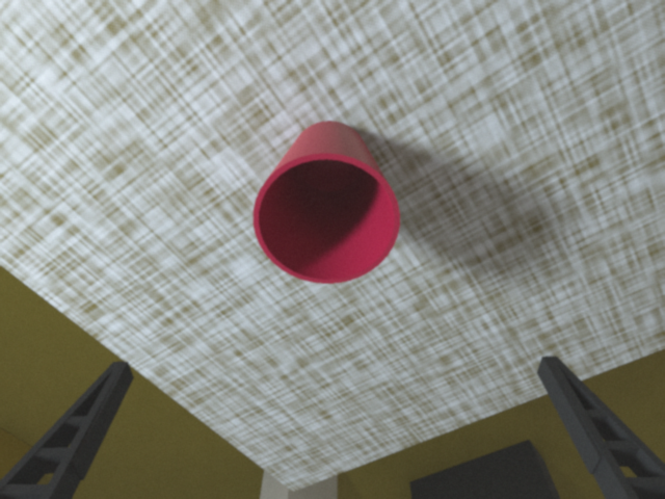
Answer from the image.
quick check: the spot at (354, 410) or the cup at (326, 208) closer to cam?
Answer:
The cup at (326, 208) is closer to the camera.
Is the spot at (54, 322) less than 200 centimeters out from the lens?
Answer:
Yes.
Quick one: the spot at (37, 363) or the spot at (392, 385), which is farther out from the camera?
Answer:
The spot at (37, 363), it's more distant.
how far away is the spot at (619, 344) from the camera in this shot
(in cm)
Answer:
About 39.6 centimeters from the camera.
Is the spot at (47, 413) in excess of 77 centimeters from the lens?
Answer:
Yes.
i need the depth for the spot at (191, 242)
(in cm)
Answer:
That's 34.5 centimeters.
